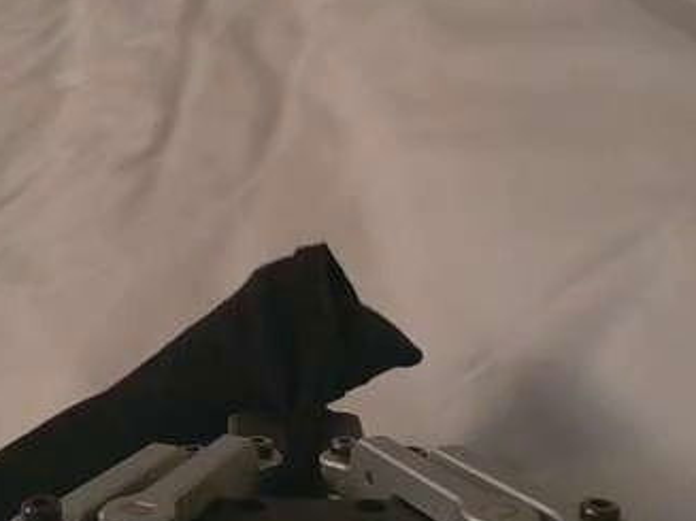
### What's the range from the camera to point <469, 360>?
Depth: 35.7 centimeters.

### how far between point <15, 283> and point <507, 15>
34.2 centimeters

### What is the depth value of point <539, 209>?
That's 37.1 centimeters.

### How far off is point <288, 52> from whoever took this picture?
74.4 centimeters or so.

### Along the viewing direction, how far away is point <507, 15>?
Estimated at 47.7 centimeters.

